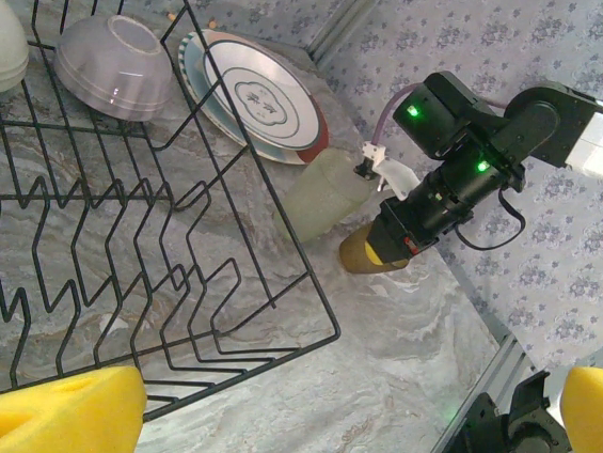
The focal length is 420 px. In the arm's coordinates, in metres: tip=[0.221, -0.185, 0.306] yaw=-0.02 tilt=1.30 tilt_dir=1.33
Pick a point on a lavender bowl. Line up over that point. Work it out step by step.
Lavender bowl: pixel (112, 67)
Where the gripper would land: below the picture
Gap right in the picture ≈ -0.130 m
Gap up in the picture ≈ 0.351 m
Picture right, in the arm's axes = (cos(yaw), sin(yaw)) = (cos(-0.02), sin(-0.02)) = (1.000, -0.020)
Picture up, in the arm's axes = (-sin(yaw), cos(yaw)) = (0.020, 1.000)
Move = gap right × picture right + gap up × picture up = -0.130 × (1.000, -0.020) + 0.351 × (0.020, 1.000) = (-0.123, 0.354) m
Goal = tip + move = (0.221, -0.185) + (-0.123, 0.354) = (0.098, 0.169) m
Distance to move = √((-0.123)² + 0.354²) = 0.375 m
Already lined up (within 0.02 m)? 0.375 ≥ 0.02, so no
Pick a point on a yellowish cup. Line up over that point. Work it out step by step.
Yellowish cup: pixel (326, 190)
Where the gripper would land: below the picture
Gap right in the picture ≈ 0.111 m
Gap up in the picture ≈ 0.329 m
Picture right, in the arm's axes = (cos(yaw), sin(yaw)) = (cos(-0.02), sin(-0.02)) = (1.000, -0.020)
Picture up, in the arm's axes = (-sin(yaw), cos(yaw)) = (0.020, 1.000)
Move = gap right × picture right + gap up × picture up = 0.111 × (1.000, -0.020) + 0.329 × (0.020, 1.000) = (0.118, 0.327) m
Goal = tip + move = (0.221, -0.185) + (0.118, 0.327) = (0.339, 0.142) m
Distance to move = √(0.118² + 0.327²) = 0.348 m
Already lined up (within 0.02 m)? 0.348 ≥ 0.02, so no
